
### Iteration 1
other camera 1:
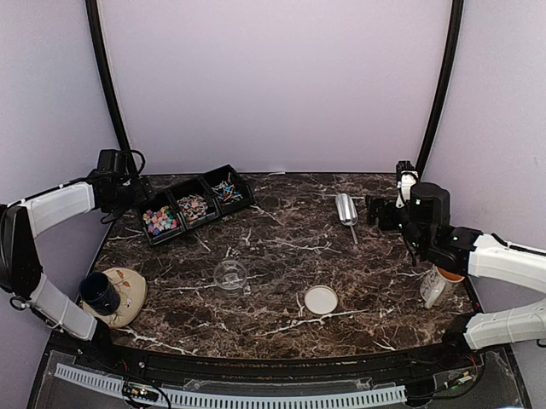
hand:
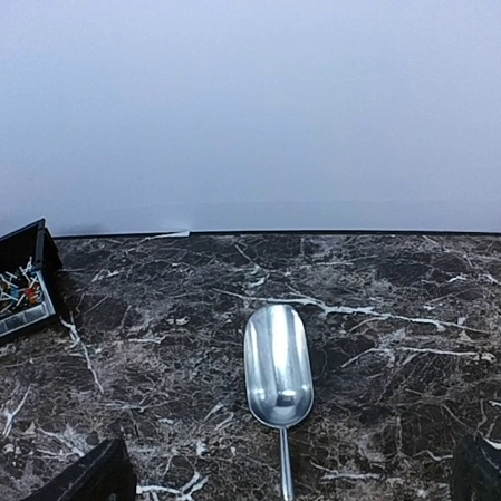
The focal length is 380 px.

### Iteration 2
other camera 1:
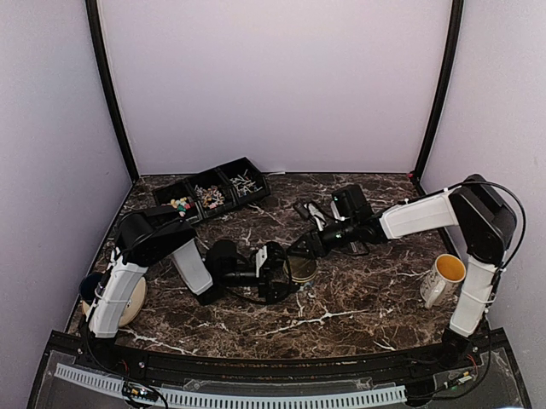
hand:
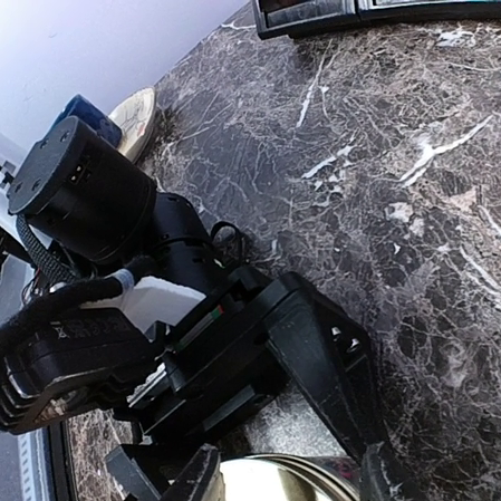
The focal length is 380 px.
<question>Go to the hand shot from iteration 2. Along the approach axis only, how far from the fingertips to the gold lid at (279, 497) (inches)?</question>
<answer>0.3 inches</answer>
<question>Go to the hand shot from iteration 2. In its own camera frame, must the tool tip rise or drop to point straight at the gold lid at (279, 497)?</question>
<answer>down</answer>
